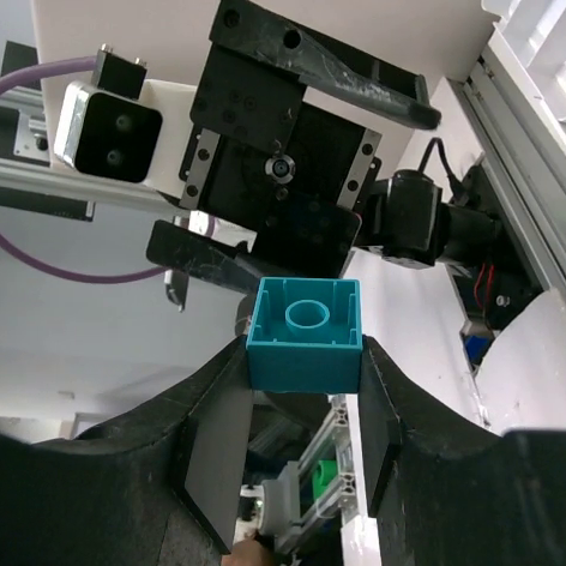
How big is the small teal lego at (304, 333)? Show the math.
Actual span ≈ 3.5 cm
Endpoints: (302, 391), (306, 279)
Apparent span = √((306 − 302)² + (391 − 279)²) = 112 px
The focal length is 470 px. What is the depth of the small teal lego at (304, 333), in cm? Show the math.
Depth = focal length × actual span ÷ apparent span = 470 × 3.5 ÷ 112 = 14.7 cm
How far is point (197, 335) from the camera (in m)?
2.985
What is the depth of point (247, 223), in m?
0.256
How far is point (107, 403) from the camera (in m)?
2.975
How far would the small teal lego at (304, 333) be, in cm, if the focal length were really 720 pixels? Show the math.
Depth = focal length × actual span ÷ apparent span = 720 × 3.5 ÷ 112 = 22.5 cm
